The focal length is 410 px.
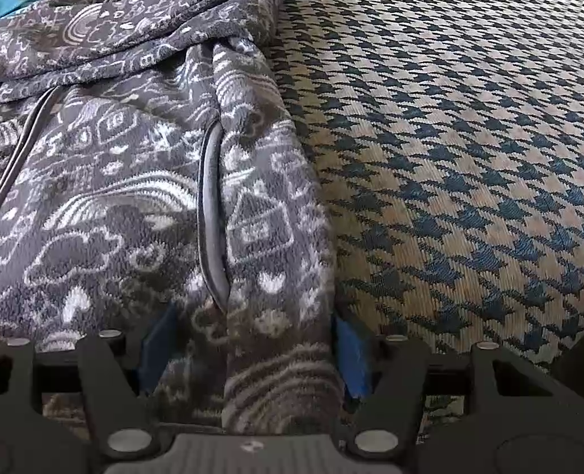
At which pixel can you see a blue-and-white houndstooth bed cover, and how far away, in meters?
(503, 143), 0.222 meters

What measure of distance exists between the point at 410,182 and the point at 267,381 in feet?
0.400

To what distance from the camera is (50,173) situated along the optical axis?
0.210 meters

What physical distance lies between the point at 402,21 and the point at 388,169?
0.713 feet

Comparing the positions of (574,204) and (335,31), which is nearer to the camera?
(574,204)

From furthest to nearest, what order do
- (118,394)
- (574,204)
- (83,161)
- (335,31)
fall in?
(335,31) > (83,161) > (574,204) > (118,394)

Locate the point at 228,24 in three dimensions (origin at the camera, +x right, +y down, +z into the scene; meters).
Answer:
(-0.043, -0.150, 0.269)

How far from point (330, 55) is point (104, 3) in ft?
0.827

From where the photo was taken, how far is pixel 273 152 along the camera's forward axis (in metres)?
0.194

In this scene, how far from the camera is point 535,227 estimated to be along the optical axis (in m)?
0.186

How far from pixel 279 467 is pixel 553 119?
28.1cm

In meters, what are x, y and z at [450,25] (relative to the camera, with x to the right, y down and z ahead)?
(0.151, -0.192, 0.336)

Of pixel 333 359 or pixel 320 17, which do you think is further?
pixel 320 17

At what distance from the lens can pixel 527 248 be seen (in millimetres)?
181

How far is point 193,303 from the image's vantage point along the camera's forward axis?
0.512ft

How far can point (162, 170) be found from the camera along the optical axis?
20.1cm

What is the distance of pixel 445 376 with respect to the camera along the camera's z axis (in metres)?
0.083

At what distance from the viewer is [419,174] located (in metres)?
0.208
